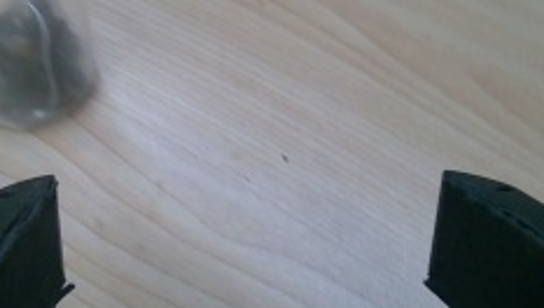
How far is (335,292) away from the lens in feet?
0.519

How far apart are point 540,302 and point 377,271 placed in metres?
0.090

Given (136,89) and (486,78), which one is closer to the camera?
(136,89)

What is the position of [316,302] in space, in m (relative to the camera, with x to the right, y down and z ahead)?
(0.013, 0.045, 0.156)

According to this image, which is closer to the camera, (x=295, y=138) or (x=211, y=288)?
(x=211, y=288)

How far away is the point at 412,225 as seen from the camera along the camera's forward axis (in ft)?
0.570

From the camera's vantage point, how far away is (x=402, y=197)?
0.587 feet

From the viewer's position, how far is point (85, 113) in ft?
0.594

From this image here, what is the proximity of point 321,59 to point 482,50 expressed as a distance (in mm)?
67

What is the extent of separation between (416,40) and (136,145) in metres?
0.123

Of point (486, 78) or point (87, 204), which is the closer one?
point (87, 204)

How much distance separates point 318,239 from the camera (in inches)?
6.56

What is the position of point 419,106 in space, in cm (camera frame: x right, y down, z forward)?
(5.4, -1.8, 20.1)

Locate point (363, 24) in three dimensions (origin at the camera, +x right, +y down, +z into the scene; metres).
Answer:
(0.037, -0.054, 0.220)

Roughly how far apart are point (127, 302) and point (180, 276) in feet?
0.059

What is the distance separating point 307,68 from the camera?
0.204 metres

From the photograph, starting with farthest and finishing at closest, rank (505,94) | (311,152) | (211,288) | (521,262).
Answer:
(505,94), (311,152), (211,288), (521,262)

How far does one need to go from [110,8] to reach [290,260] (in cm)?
13.0

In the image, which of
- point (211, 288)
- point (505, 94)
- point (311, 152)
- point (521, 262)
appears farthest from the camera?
point (505, 94)

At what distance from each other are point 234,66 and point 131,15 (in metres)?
0.051

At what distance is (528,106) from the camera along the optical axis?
0.207 meters

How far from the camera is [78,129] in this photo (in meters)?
0.177

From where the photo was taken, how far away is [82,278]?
0.149 metres
